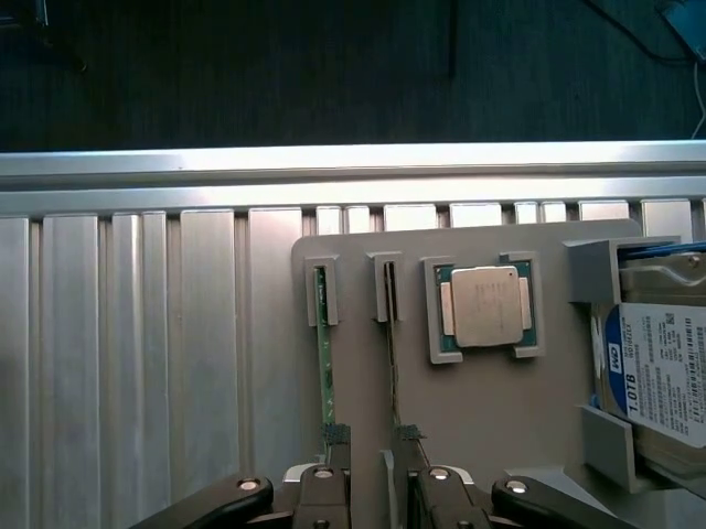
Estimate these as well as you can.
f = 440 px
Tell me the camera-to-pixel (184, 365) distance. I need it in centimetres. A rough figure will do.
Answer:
Roughly 25 centimeters
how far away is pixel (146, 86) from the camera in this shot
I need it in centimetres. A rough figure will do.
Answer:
Roughly 109 centimeters
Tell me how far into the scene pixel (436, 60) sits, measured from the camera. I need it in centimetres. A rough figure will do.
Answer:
Roughly 114 centimeters
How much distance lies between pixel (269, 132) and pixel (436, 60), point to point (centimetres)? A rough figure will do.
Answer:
Roughly 48 centimeters
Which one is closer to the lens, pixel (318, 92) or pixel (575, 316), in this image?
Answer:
Pixel (575, 316)
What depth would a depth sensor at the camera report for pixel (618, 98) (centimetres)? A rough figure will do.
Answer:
Roughly 117 centimeters
